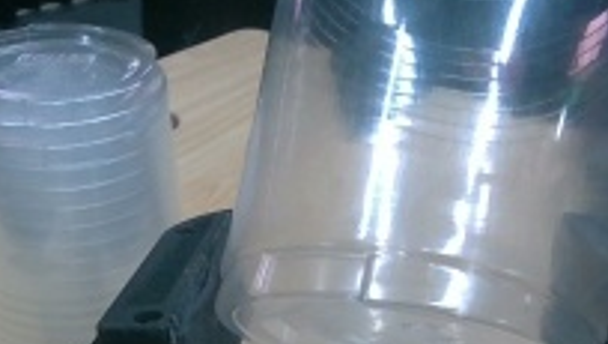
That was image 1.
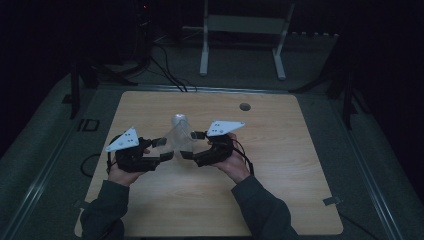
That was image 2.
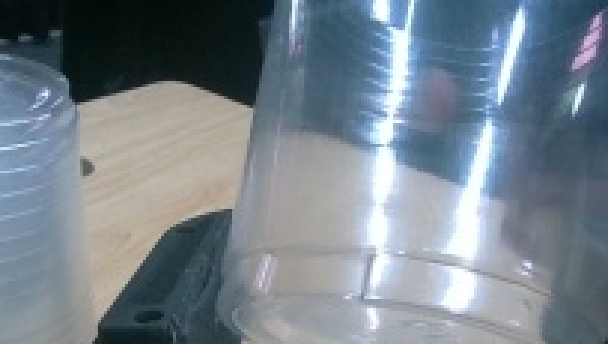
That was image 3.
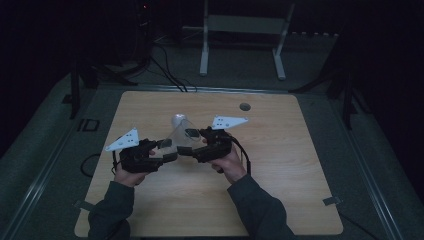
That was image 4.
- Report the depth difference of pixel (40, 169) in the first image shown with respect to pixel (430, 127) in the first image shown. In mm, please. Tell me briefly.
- Something like 73 mm.
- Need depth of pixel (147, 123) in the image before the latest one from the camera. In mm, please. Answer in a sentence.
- It's 625 mm away.
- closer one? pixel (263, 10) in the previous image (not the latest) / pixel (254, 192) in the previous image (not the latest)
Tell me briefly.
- Pixel (254, 192) in the previous image (not the latest), I think.
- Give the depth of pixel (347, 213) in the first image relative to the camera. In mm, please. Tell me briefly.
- About 72 mm from the camera.
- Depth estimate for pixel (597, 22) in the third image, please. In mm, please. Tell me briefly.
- 75 mm.
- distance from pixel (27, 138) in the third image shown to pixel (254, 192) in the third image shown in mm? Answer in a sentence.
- My estimate is 77 mm.
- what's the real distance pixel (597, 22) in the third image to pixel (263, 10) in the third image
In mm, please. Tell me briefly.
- Around 1342 mm, point to point.
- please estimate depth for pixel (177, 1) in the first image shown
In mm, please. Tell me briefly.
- Somewhere near 1594 mm.
